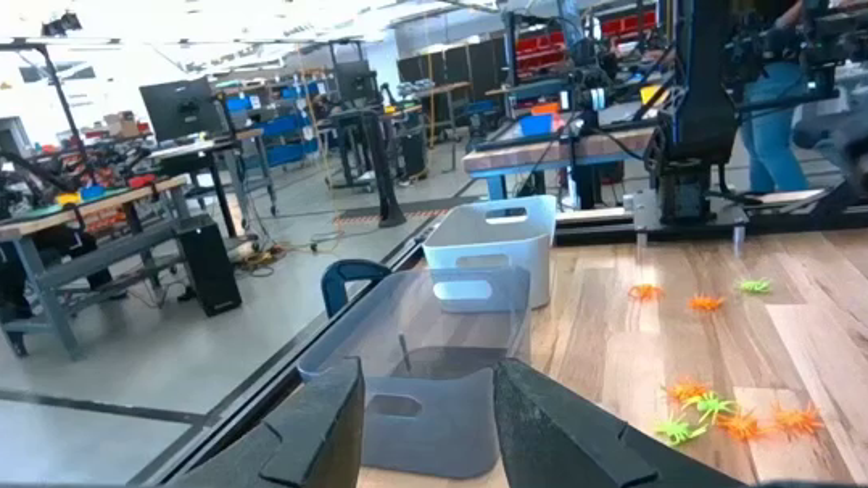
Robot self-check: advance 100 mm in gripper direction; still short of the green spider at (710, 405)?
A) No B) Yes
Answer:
B) Yes
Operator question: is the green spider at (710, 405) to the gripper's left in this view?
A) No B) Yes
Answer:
A) No
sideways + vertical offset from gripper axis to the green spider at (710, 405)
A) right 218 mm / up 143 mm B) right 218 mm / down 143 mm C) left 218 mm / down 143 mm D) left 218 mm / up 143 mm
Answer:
B) right 218 mm / down 143 mm
